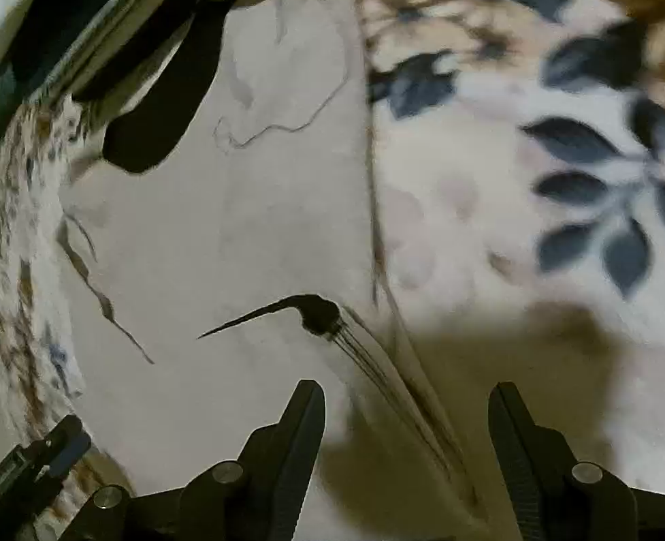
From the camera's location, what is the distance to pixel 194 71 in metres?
0.296

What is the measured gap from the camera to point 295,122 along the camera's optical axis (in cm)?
20.1

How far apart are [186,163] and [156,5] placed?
6.83 inches

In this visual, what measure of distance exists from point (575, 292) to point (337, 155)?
0.121 m

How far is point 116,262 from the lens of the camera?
35.8 cm

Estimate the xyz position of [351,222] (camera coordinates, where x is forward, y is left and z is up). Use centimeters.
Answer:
(19.2, -0.9, 2.2)

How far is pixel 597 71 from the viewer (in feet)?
0.443

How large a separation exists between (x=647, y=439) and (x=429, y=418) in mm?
100

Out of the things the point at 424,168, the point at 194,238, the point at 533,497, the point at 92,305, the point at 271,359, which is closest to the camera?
the point at 533,497

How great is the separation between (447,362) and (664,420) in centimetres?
10.0

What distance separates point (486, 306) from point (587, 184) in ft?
0.218

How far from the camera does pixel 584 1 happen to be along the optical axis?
136 millimetres

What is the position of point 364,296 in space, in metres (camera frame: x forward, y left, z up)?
(0.194, -0.015, -0.012)

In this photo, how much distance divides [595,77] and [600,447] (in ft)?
0.519

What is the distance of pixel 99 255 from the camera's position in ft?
1.247

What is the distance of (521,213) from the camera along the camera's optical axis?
157 millimetres

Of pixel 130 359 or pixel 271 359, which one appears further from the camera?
pixel 130 359

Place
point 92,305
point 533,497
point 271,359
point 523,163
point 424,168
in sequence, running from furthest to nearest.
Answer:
1. point 92,305
2. point 271,359
3. point 424,168
4. point 523,163
5. point 533,497

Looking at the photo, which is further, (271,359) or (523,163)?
(271,359)

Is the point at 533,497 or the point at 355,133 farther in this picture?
the point at 355,133

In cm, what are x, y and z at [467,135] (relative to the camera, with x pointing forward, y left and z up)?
(17.2, -5.8, 6.0)

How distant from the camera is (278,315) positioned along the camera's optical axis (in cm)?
22.6

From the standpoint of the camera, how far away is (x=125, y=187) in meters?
0.357
